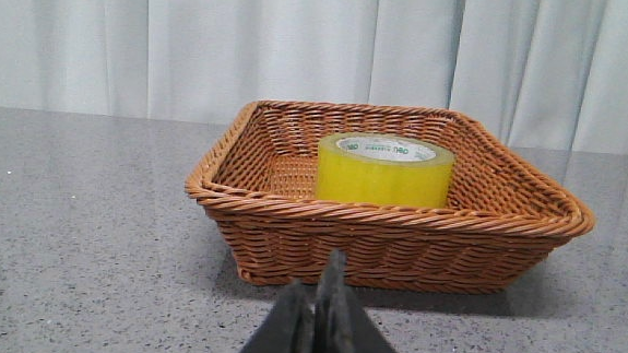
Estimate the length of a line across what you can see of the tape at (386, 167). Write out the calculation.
Actual size ≈ 10.4 cm
Edges: (317, 164), (450, 175)
Size in pixels = sqrt((450 - 317)^2 + (175 - 164)^2) = 133 px
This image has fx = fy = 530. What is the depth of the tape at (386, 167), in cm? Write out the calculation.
Distance = focal length * actual size / size in pixels = 530 * 10.4 / 133 = 41.4 cm
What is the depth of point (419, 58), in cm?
74.6
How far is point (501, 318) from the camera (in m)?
0.325
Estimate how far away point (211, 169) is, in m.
0.340
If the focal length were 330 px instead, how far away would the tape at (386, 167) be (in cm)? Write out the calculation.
Distance = focal length * actual size / size in pixels = 330 * 10.4 / 133 = 25.8 cm
